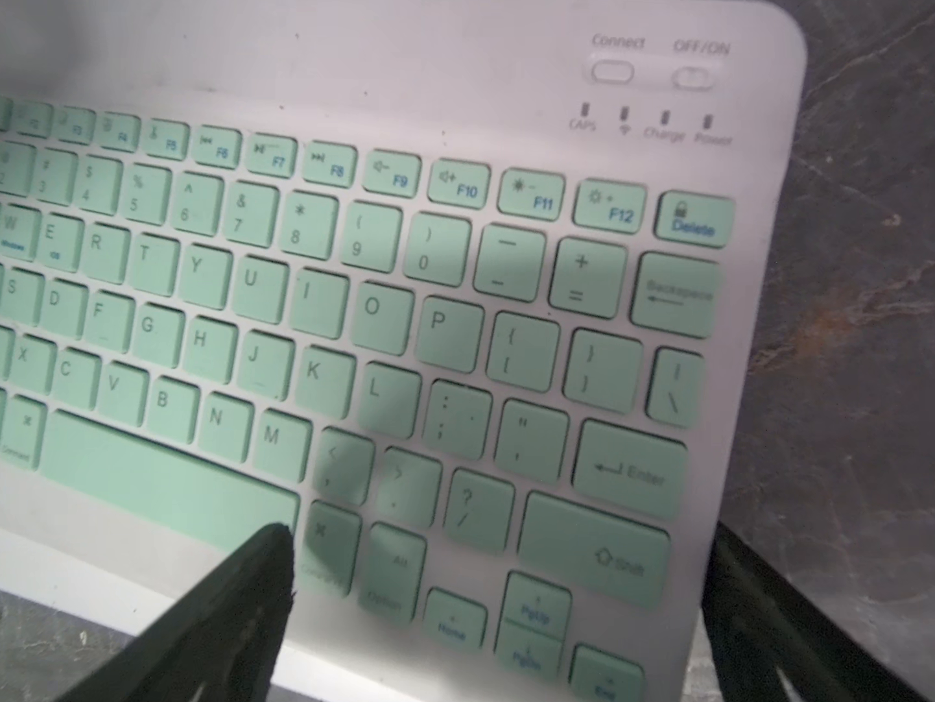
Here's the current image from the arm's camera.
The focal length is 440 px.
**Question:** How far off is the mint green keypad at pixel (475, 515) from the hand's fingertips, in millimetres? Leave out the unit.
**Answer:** 10

